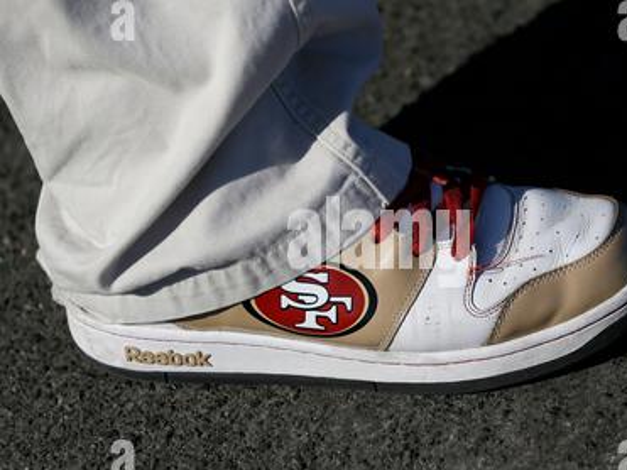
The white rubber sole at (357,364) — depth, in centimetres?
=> 79.7
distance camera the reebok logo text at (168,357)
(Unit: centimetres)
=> 80.1
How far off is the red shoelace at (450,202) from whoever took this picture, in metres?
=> 0.774
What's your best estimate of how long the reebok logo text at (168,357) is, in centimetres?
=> 4.4
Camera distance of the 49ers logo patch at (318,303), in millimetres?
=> 769
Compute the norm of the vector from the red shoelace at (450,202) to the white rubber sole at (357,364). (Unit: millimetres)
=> 97
